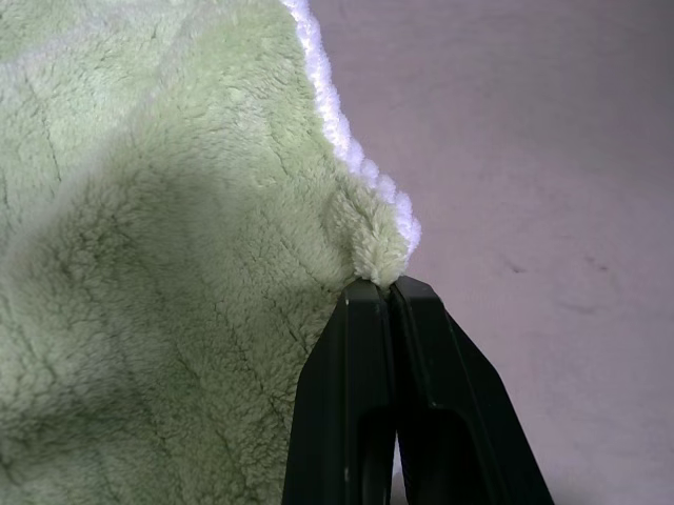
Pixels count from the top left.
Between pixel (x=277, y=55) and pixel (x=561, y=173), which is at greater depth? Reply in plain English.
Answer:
Pixel (x=561, y=173) is more distant.
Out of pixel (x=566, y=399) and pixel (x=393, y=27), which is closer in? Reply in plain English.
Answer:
Pretty sure it's pixel (x=566, y=399).
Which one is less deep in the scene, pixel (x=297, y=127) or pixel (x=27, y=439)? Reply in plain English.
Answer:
It looks like pixel (x=27, y=439) is nearer.
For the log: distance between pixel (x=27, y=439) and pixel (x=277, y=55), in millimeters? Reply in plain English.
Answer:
About 103 millimetres, straight-line.
